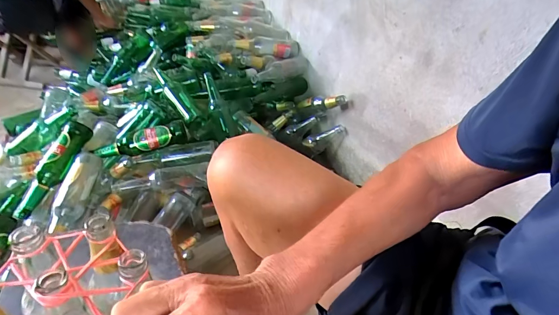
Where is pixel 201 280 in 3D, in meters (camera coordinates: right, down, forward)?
(-0.064, 0.100, 0.256)

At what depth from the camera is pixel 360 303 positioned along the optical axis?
0.393m

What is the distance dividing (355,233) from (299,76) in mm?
868

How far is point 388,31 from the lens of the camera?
0.799 metres

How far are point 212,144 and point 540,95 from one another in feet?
2.813

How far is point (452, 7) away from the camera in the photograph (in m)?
0.630

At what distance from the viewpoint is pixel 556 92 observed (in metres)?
0.246

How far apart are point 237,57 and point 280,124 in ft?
0.939

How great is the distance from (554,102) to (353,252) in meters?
0.209

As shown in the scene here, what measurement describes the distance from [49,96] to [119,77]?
11.29 inches

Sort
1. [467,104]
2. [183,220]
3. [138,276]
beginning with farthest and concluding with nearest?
[183,220], [467,104], [138,276]

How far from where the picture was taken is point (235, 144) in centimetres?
43.8

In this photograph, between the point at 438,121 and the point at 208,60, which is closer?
the point at 438,121

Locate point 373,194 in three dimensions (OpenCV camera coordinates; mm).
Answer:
(105, 41, 352)

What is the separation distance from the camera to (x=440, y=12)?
65.0 cm

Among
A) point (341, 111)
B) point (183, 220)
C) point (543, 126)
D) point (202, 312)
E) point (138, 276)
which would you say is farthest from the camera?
point (341, 111)

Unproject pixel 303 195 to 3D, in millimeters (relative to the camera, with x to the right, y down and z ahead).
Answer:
(30, 49, 405)

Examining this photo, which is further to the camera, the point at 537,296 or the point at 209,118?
the point at 209,118

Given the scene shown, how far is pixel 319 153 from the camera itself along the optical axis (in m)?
1.119

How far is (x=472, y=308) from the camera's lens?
0.307m

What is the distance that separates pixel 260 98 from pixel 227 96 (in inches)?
5.88

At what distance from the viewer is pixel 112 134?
3.350 feet

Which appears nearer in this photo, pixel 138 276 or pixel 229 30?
pixel 138 276
